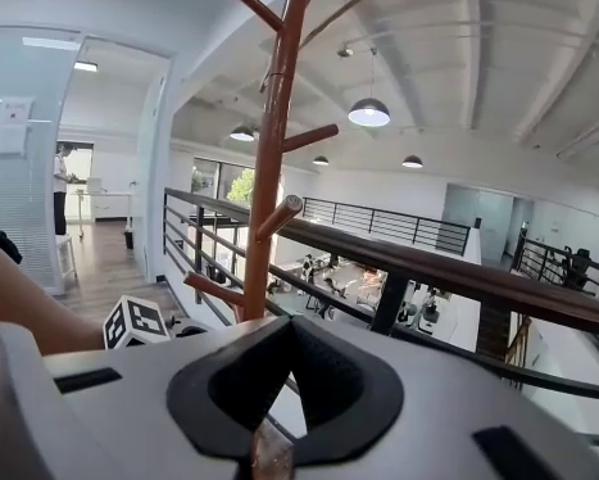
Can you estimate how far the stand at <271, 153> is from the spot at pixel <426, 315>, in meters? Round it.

5.9 meters

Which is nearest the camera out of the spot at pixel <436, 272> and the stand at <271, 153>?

the stand at <271, 153>

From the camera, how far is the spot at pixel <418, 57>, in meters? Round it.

2.1 meters

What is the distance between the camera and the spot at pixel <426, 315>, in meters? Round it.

4.5 meters

